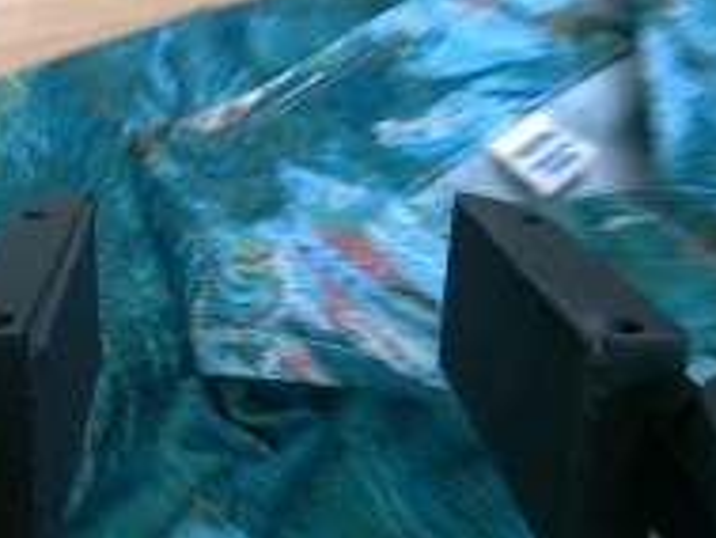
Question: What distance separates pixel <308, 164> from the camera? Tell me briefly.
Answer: Approximately 14.0 cm.

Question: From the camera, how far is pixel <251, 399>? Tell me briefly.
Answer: It's roughly 12.1 cm from the lens.

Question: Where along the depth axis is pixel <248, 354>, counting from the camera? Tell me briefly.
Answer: Somewhere near 11.6 cm.

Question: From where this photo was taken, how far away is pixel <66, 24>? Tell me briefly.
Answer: Somewhere near 16.3 cm.

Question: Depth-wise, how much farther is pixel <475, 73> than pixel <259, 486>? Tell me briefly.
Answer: by 4.6 cm

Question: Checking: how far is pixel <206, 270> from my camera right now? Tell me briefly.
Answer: Looks like 12.1 cm.

